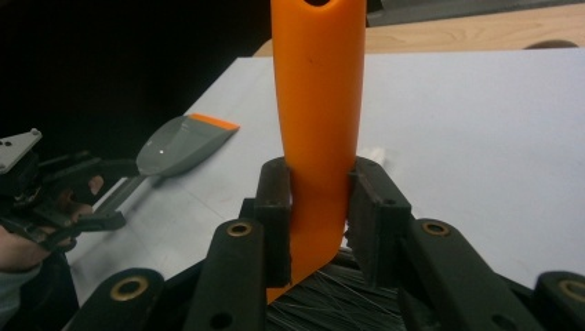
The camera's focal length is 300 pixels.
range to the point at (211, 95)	616 mm
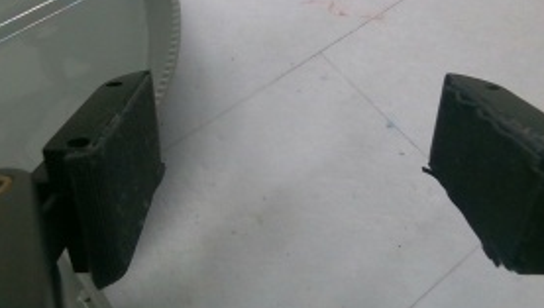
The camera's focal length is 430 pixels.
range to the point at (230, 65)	177 mm
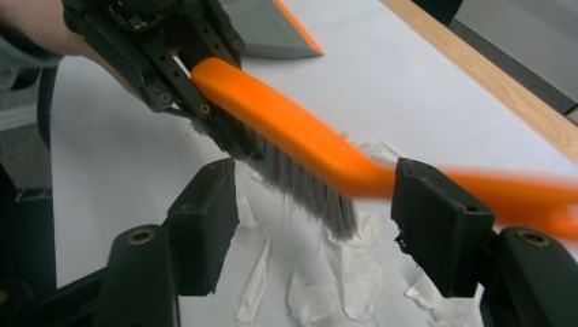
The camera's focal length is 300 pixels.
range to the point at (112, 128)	296 mm
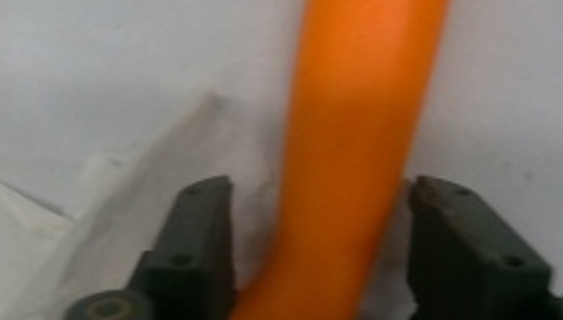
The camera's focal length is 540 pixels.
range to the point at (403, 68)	92 mm
